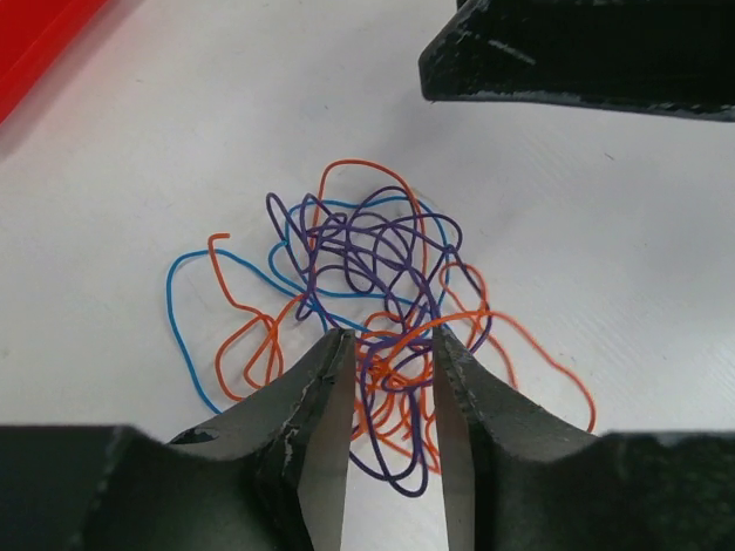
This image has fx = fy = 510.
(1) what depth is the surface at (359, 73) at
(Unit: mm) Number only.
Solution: 287
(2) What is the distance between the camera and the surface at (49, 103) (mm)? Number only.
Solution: 250
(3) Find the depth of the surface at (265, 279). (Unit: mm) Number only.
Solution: 248
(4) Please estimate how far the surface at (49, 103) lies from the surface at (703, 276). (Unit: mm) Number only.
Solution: 366
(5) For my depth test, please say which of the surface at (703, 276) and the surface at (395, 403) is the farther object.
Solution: surface at (703, 276)
